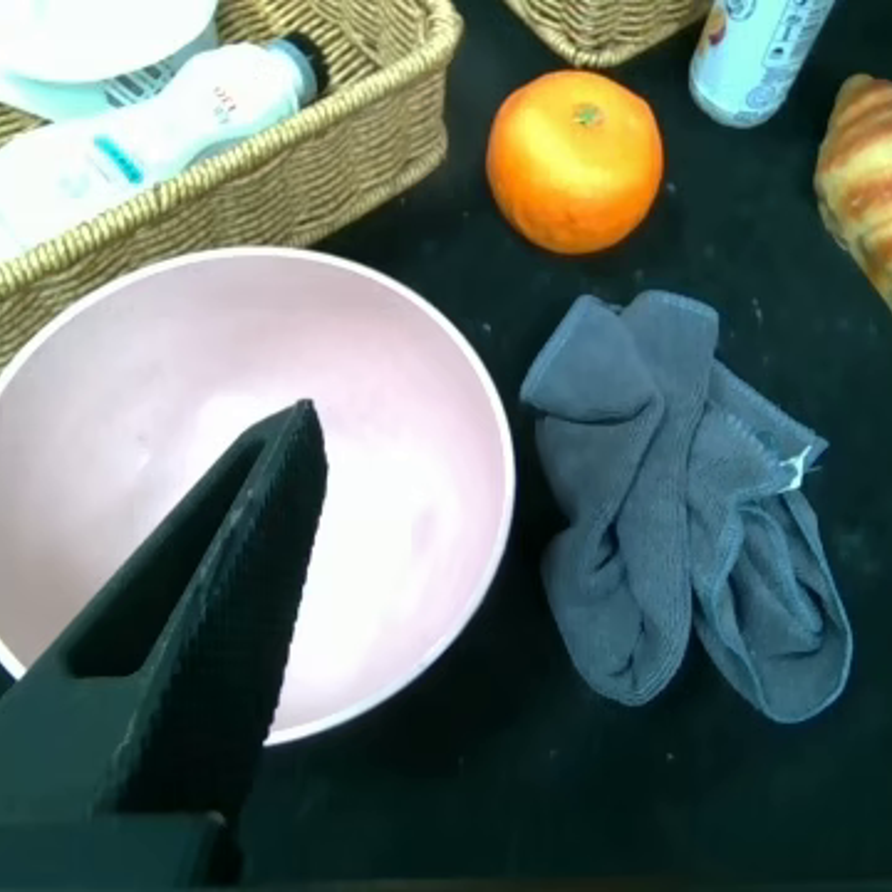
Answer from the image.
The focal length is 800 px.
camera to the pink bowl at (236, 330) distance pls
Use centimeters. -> The depth of the pink bowl at (236, 330) is 26.4 cm.
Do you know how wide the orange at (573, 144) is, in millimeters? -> The span of the orange at (573, 144) from edge to edge is 70 mm.
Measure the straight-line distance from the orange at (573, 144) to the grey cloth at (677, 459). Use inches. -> The orange at (573, 144) and the grey cloth at (677, 459) are 5.4 in apart.
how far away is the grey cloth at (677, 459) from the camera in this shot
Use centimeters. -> The distance from the camera to the grey cloth at (677, 459) is 26.5 cm.
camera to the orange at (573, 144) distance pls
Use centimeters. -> The range from the camera to the orange at (573, 144) is 31.5 cm.
